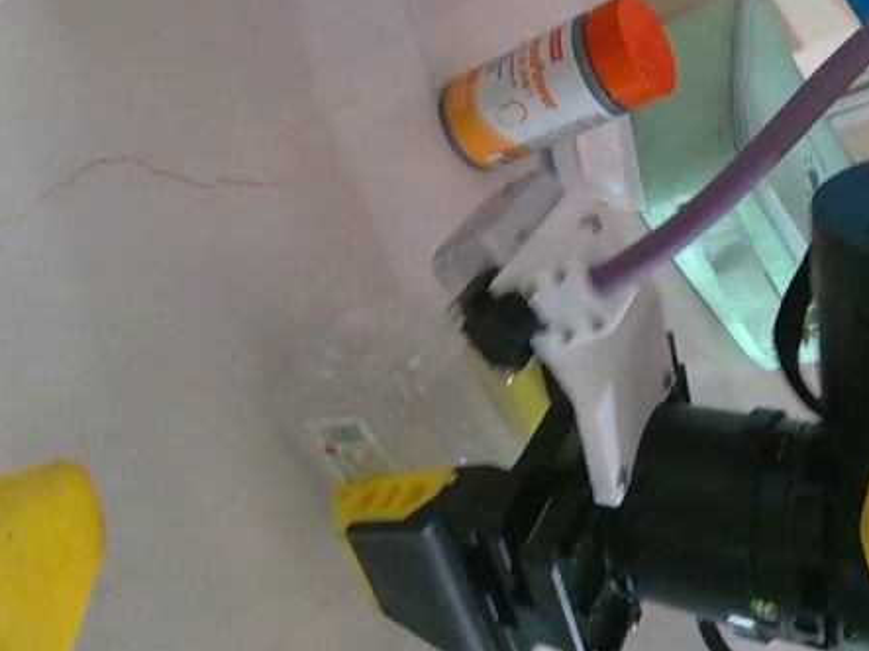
Pushing the orange-capped jar at pixel (605, 65) to the mint green container at pixel (738, 71) moves it, in depth from the camera, farther
In this photo, the way the orange-capped jar at pixel (605, 65) must go, left or right, to reach the mint green container at pixel (738, 71) is right.
